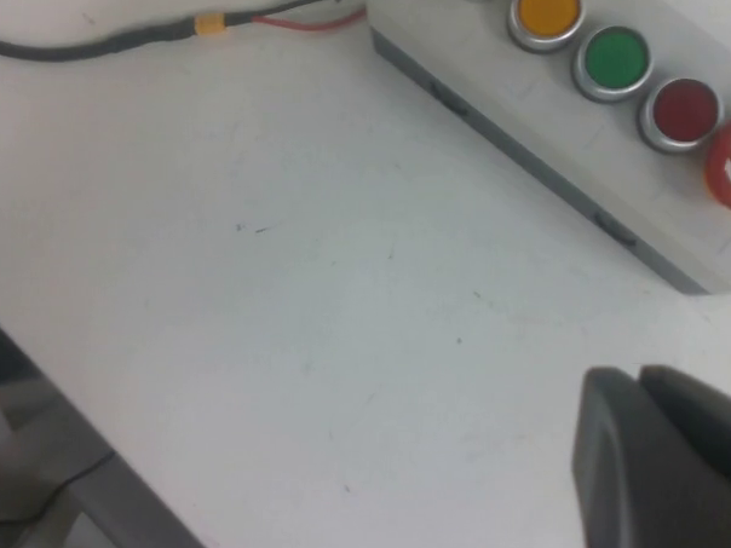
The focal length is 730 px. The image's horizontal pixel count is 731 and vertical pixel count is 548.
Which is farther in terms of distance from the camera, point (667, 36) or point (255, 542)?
point (255, 542)

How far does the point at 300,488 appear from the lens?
1.199ft

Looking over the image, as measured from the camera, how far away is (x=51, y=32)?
39.0cm

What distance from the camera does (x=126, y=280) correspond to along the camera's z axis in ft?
1.244

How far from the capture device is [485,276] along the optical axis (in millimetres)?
364

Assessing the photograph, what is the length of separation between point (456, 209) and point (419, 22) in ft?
0.317

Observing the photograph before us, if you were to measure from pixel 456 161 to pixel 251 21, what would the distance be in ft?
0.420

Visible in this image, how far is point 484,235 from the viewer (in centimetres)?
36.5

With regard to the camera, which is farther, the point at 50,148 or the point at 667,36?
the point at 50,148

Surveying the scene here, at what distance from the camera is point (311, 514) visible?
364 mm

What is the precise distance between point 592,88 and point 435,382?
155 mm

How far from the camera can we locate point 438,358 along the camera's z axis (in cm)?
36.4

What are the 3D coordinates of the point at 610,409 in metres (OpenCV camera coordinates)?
(0.029, 0.016, 0.088)

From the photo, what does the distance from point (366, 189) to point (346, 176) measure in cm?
1.2

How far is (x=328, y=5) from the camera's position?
378 mm

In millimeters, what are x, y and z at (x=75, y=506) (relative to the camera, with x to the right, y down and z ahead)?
(-149, 120, 374)

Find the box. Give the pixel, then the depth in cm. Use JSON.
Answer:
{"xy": [540, 103], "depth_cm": 30.3}
